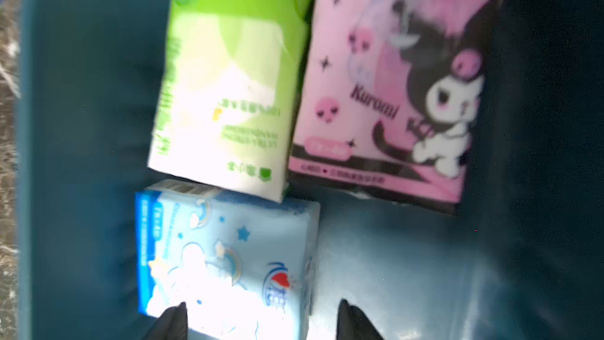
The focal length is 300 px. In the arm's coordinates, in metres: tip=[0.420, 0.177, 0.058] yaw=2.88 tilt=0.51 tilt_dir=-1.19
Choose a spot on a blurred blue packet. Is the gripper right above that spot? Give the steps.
Blurred blue packet: pixel (228, 256)
Going straight down, the gripper lands at: (271, 294)
Offset right in the picture ≈ -0.017 m
Offset up in the picture ≈ 0.010 m
Picture right, in the arm's axes = (cos(yaw), sin(yaw)) = (cos(2.88), sin(2.88)) = (-0.966, 0.259)
Picture up, in the arm's axes = (-sin(yaw), cos(yaw)) = (-0.259, -0.966)
Move = offset right × picture right + offset up × picture up = -0.017 × (-0.966, 0.259) + 0.010 × (-0.259, -0.966) = (0.014, -0.014) m
Target = tip + move = (0.420, 0.177) + (0.014, -0.014) = (0.434, 0.163) m
Length of the move = √(0.014² + (-0.014)²) = 0.01980 m
Lined up (within 0.02 m)? 0.01980 < 0.02, so yes
